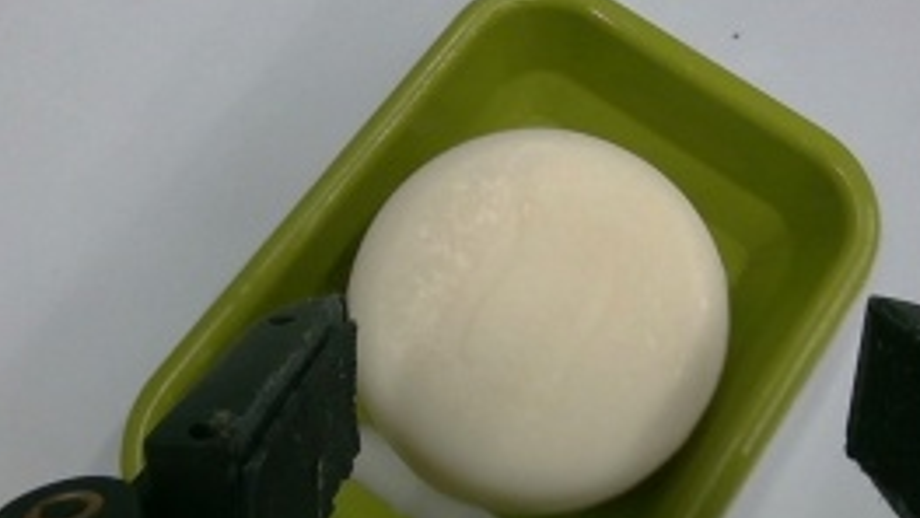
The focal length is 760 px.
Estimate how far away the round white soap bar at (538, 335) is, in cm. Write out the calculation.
Actual size: about 6.4 cm
Edges: (538, 131), (538, 512)
Size in pixels = 512 - 131 = 381 px
Depth = focal length * actual size / size in pixels = 760 * 6.4 / 381 = 12.8 cm
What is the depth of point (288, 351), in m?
0.080
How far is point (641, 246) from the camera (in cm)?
12.7
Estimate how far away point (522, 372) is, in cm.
12.2
